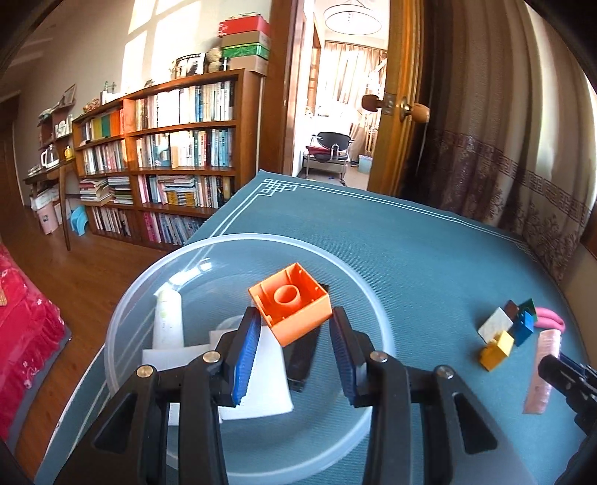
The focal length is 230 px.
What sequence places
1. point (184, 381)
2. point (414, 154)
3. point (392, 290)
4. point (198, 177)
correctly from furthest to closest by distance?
point (198, 177) > point (414, 154) > point (392, 290) > point (184, 381)

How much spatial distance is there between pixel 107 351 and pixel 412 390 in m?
0.188

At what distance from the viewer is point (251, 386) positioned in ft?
0.388

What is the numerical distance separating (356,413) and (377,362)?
0.074 metres

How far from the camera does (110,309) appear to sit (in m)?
0.949

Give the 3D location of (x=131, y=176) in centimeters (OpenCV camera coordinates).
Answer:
(-104.6, -50.4, 114.7)

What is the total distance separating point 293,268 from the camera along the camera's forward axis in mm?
125

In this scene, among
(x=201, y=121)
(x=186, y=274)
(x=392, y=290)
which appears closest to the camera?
(x=186, y=274)

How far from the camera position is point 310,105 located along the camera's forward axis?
10.710 ft

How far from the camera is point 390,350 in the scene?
0.141 m

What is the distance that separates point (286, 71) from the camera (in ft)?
2.932

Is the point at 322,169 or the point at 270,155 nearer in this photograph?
the point at 270,155

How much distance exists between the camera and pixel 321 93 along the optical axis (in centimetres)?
347.7

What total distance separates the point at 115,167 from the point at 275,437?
178.0cm

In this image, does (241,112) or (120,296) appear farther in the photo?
(120,296)

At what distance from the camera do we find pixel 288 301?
0.371ft

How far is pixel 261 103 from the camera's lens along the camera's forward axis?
1.009 metres

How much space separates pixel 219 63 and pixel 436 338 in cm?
125.1

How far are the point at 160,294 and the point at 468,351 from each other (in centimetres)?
30.6

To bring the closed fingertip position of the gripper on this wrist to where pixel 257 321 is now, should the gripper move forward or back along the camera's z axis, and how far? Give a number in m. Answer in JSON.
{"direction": "back", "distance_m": 0.021}

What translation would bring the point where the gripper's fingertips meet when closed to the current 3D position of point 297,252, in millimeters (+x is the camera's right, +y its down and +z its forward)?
(4, -38, 101)

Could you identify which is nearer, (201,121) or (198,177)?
(201,121)

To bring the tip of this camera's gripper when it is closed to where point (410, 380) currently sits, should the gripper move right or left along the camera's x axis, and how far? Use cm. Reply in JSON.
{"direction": "right", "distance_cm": 4.2}

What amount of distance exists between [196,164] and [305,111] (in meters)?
2.417

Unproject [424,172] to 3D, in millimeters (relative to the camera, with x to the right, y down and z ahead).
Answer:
(526, -330, 775)

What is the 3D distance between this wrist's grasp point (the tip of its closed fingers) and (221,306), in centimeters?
10.0

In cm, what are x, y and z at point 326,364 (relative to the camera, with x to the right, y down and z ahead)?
(2.5, 8.6, 16.5)
